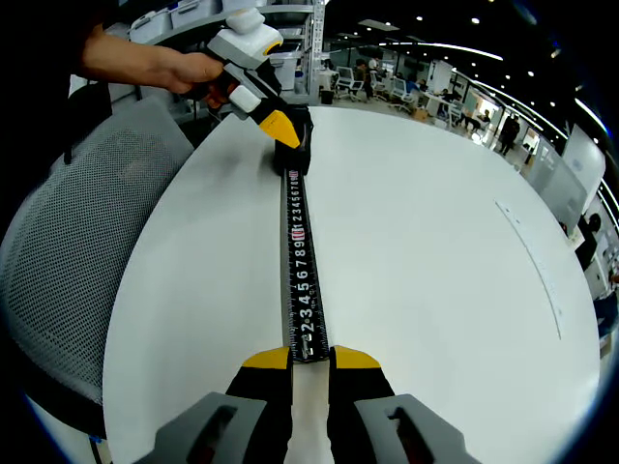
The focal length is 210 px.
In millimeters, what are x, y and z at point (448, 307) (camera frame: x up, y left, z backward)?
(-57, -123, -151)

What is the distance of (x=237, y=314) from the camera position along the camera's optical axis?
14.0 cm

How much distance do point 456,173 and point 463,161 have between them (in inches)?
4.51

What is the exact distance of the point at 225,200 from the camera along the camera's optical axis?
0.711 ft

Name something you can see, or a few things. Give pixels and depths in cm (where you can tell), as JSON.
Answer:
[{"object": "case", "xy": [295, 155], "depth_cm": 23.0}, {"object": "numbered blade", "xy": [301, 272], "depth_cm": 15.1}, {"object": "grey mesh chair", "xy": [88, 251]}]

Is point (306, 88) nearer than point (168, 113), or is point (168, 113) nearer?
point (168, 113)

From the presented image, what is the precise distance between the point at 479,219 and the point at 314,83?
3.084ft

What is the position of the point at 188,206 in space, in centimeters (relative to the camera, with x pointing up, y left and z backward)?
(4.7, 14.9, -20.9)

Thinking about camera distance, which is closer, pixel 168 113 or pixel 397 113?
pixel 168 113

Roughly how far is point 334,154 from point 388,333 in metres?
0.26

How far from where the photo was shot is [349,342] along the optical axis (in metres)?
0.13

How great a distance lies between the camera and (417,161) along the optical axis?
31.5cm

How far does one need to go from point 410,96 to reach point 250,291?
487.6 cm

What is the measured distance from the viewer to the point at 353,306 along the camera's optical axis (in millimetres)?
150

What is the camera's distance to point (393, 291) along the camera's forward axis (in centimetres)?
16.0

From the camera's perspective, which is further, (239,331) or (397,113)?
(397,113)

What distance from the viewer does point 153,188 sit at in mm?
235

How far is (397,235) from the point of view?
0.20 meters
